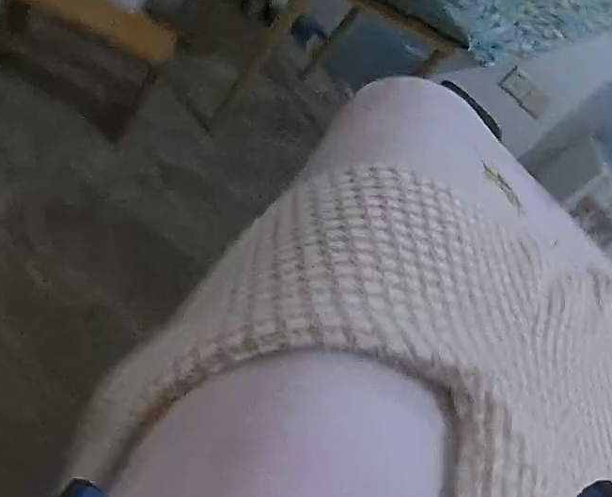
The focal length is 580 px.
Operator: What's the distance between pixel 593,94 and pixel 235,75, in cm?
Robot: Roughly 107.1 centimetres.
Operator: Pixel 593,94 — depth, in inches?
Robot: Close to 62.3 inches.
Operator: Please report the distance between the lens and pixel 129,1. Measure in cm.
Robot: 111.0 centimetres.
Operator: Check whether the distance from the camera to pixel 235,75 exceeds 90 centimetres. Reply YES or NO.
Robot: YES
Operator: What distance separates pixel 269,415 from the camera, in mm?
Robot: Roughly 222 millimetres.
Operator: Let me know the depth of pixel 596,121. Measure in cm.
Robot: I'd say 162.6 centimetres.
